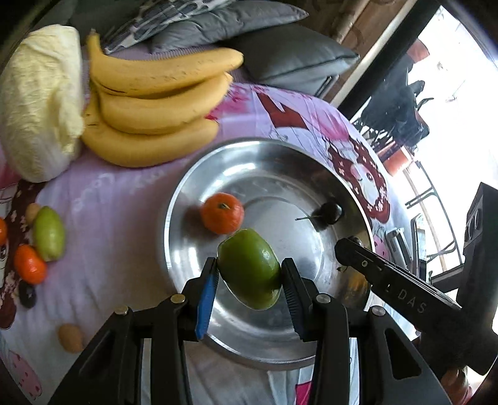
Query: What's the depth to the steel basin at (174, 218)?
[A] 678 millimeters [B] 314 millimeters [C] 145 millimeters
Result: C
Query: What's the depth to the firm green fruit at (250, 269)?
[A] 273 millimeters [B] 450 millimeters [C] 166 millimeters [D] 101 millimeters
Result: D
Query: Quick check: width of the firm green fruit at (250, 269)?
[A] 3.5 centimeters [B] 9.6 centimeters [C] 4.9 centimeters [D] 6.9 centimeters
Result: A
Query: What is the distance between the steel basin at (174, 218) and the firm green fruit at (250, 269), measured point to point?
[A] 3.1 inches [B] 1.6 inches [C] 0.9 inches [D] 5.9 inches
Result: A
